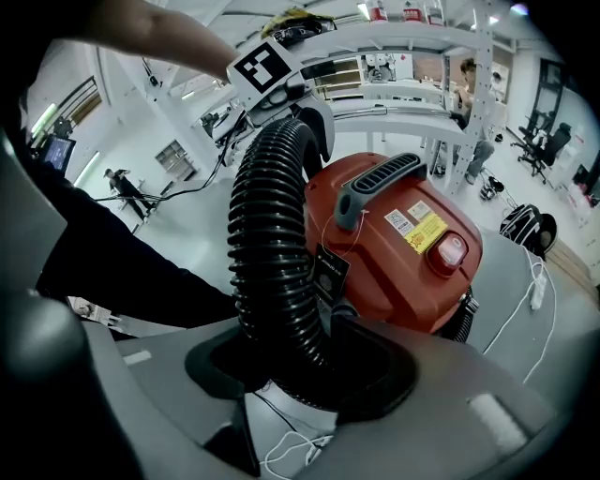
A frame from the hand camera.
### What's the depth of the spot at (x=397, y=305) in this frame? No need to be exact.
About 12 centimetres.

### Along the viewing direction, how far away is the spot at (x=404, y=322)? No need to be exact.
About 11 centimetres.

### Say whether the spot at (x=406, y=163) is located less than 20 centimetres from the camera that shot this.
Yep.

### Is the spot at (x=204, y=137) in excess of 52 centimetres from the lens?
Yep.

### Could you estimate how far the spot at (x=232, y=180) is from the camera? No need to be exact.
About 141 centimetres.

